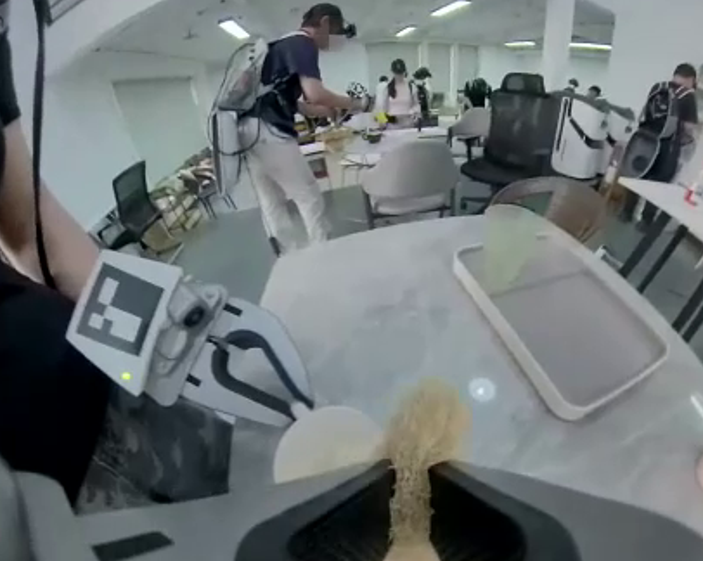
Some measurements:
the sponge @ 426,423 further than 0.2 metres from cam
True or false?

False.

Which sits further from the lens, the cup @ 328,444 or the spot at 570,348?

The spot at 570,348.

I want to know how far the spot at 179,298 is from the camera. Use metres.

0.184 metres.

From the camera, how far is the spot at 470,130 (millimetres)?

2032 millimetres.

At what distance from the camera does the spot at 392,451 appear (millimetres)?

94 millimetres.

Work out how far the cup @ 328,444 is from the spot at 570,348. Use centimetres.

31.8 centimetres.

